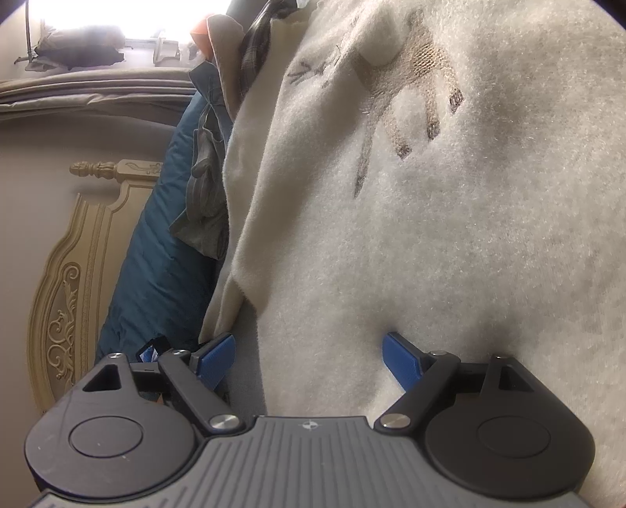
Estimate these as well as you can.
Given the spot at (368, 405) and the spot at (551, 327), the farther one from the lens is the spot at (368, 405).
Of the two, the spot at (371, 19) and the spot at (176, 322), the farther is the spot at (176, 322).
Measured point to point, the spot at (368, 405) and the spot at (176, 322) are 0.602 m apart.
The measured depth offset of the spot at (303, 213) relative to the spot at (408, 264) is 0.098 m.
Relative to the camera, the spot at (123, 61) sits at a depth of 1.247 m.
